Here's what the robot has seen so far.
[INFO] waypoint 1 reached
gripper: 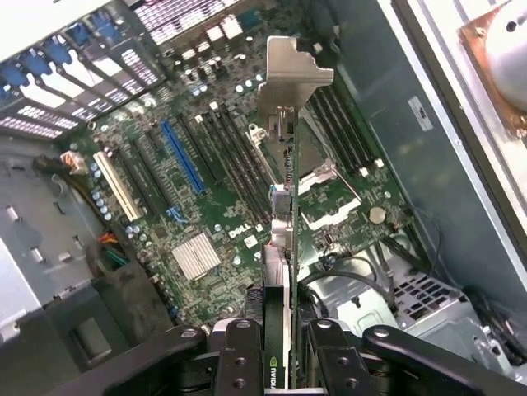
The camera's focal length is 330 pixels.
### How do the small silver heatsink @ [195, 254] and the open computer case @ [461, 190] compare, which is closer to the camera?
The open computer case is closer.

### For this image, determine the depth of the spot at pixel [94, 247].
It's about 31.9 centimeters away.

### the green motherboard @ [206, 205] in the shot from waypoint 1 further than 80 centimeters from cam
nope

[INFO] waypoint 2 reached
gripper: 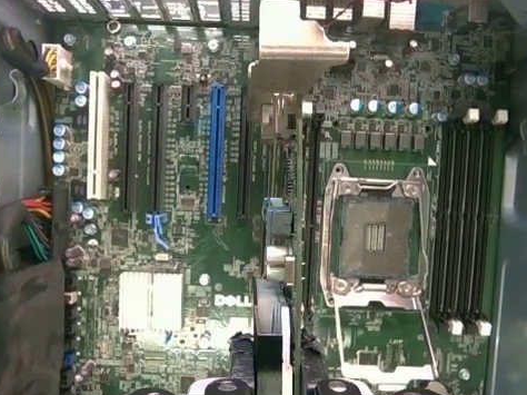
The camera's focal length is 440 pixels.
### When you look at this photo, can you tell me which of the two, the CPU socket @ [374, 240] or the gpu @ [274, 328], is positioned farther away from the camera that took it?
The CPU socket is more distant.

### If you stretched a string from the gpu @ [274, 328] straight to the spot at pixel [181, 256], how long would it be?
Somewhere around 18.5 centimeters.

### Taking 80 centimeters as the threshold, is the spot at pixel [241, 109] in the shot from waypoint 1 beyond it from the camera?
nope

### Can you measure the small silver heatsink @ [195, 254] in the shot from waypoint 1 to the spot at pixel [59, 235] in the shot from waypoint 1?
Best guess: 13.9 centimeters.

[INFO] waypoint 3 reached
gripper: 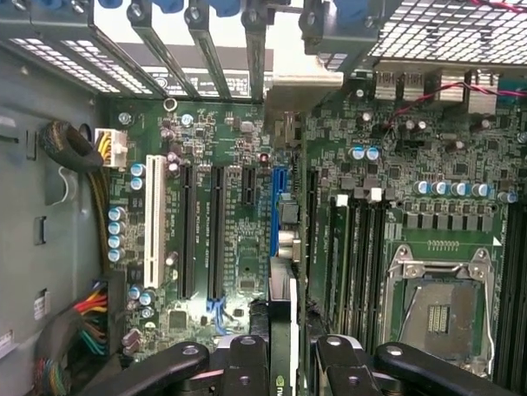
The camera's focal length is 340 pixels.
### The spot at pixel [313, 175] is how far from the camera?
About 22.2 centimeters.

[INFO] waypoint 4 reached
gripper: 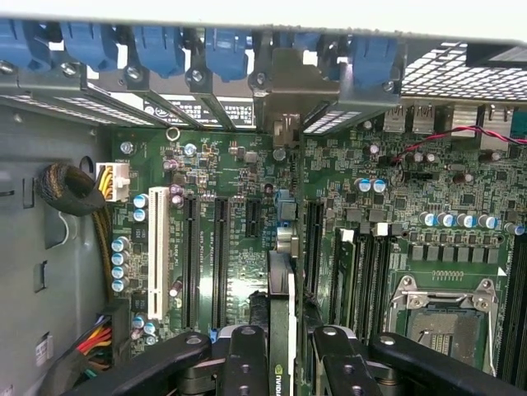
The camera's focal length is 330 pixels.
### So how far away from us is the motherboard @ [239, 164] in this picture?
Roughly 21.3 centimeters from the viewpoint.

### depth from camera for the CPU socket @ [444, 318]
22.3 centimeters, roughly.

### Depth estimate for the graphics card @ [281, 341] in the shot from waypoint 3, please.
It's about 12.6 centimeters away.

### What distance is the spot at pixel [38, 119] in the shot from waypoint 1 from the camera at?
Roughly 30.7 centimeters from the viewpoint.

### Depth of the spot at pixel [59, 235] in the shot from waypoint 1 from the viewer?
I'd estimate 29.9 centimeters.

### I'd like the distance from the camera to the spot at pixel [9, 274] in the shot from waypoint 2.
Estimated at 22.3 centimeters.

